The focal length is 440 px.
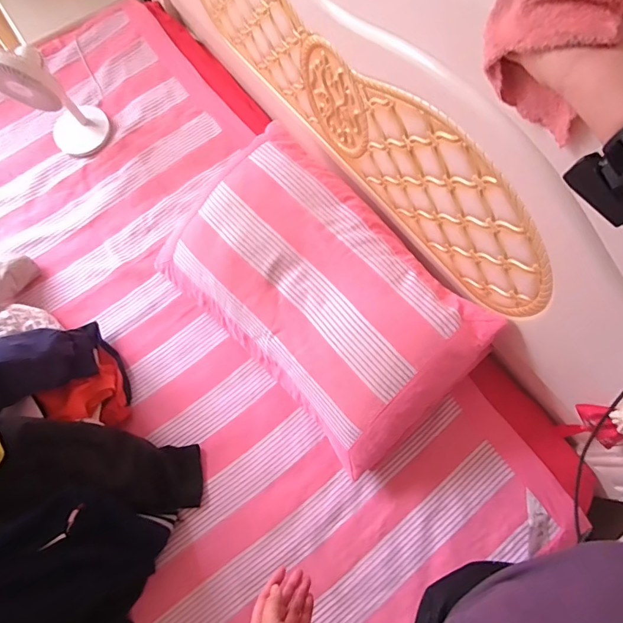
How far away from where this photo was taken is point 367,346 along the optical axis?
79.0cm

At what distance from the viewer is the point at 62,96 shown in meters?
1.055

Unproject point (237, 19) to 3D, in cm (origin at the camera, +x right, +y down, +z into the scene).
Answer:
(-14.5, -59.4, 94.2)

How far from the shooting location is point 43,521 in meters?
0.732

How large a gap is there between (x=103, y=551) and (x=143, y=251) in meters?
0.650

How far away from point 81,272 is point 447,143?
2.941 feet

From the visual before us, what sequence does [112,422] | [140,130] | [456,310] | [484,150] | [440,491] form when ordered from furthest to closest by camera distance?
[140,130], [112,422], [440,491], [456,310], [484,150]

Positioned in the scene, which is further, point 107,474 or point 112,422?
point 112,422

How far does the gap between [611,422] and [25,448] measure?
94.2 cm

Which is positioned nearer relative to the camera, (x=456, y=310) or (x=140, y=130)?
(x=456, y=310)

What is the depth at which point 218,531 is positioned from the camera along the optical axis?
91.3 cm

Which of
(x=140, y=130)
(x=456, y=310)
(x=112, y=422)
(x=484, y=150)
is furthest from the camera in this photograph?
(x=140, y=130)

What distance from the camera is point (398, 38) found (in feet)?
1.898

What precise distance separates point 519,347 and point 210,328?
2.232 feet

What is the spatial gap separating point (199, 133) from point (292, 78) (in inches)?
14.22

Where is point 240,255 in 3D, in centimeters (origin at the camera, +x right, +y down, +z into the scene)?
(-13.9, -11.1, 90.5)

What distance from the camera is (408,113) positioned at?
0.649m

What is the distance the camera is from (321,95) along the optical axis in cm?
84.4

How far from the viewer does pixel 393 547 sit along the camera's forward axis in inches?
32.97

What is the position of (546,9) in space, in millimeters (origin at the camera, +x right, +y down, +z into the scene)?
(200, -254, 369)

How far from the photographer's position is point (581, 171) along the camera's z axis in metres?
0.386

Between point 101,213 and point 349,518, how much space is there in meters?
0.940

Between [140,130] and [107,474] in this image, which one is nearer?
[107,474]
